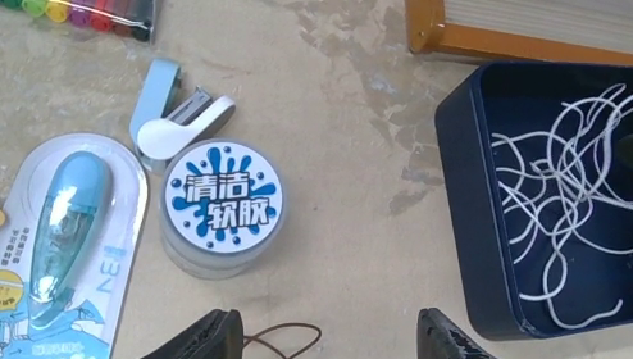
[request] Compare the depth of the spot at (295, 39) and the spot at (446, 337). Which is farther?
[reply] The spot at (295, 39) is further away.
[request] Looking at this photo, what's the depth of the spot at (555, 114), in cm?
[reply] About 44.0 centimeters.
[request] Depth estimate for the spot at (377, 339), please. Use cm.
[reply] 35.0 centimeters or so.
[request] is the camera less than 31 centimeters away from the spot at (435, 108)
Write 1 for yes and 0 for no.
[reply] 0
